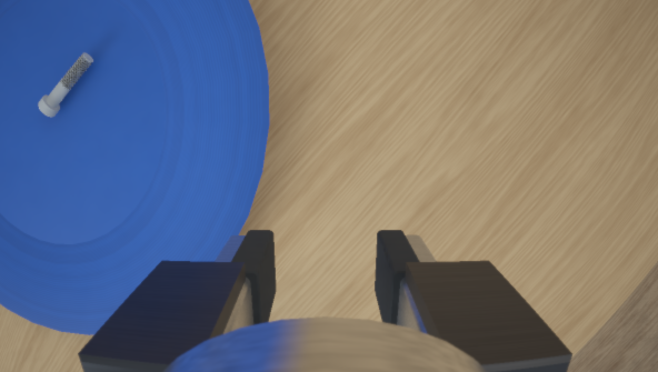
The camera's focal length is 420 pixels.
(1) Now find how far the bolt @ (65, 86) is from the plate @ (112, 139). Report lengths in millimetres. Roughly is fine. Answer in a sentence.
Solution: The distance from the plate @ (112, 139) to the bolt @ (65, 86) is 40mm.
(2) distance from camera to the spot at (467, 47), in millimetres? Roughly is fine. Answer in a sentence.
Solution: The spot at (467, 47) appears at a camera distance of 198mm.
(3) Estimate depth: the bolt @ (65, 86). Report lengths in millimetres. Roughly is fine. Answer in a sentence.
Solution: In camera coordinates, the bolt @ (65, 86) has a depth of 184mm.
